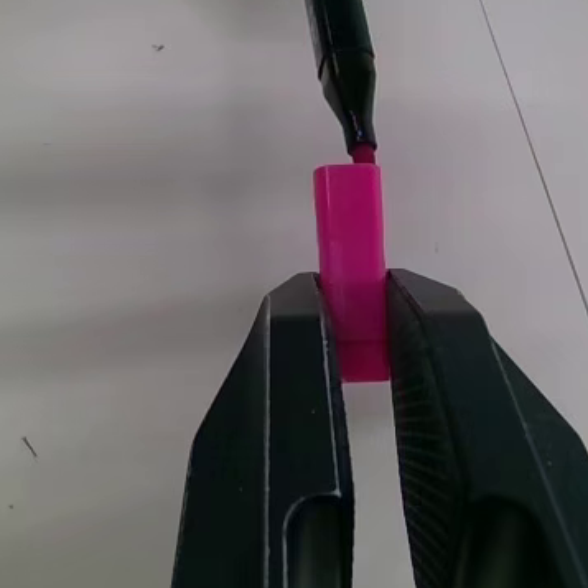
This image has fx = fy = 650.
The cap — real length in centimeters? Just the number.

3.3

The marker is how far from the cap in centimeters? Just the number.

6.2

